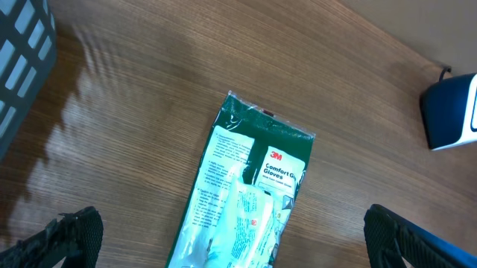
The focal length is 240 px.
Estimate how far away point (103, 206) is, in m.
0.250
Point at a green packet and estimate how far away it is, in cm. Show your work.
Location: (257, 150)
Opposite edges: (195, 178), (290, 209)
Size in the image = sqrt((290 - 195)**2 + (209 - 178)**2) = 100 px
True size ~ 12.5 cm
Distance = focal length * true size / size in the image = 240 * 12.5 / 100 = 30.0 cm
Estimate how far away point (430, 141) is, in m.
0.428
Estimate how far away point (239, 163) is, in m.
0.291
